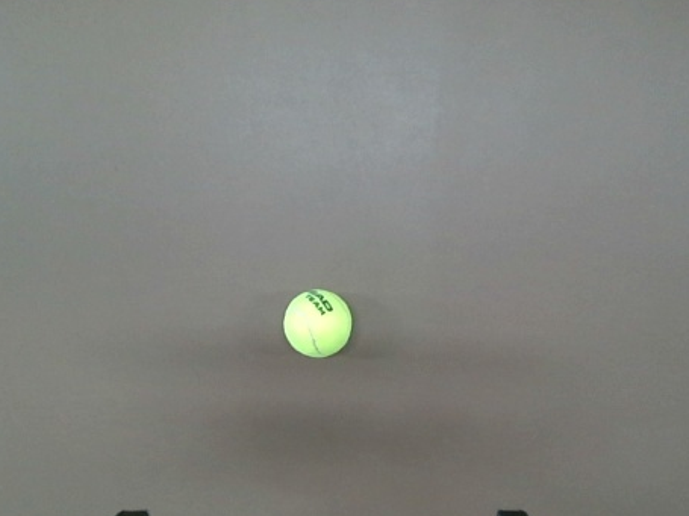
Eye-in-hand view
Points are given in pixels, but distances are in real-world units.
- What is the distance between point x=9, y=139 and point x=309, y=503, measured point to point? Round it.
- 48 centimeters
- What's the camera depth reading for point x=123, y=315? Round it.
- 61 centimeters
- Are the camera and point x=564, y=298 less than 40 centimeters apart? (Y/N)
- N
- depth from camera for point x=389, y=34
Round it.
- 58 centimeters
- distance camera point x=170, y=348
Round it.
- 61 centimeters
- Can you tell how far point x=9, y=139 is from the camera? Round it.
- 60 centimeters
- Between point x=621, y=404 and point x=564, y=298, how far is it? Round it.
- 13 centimeters
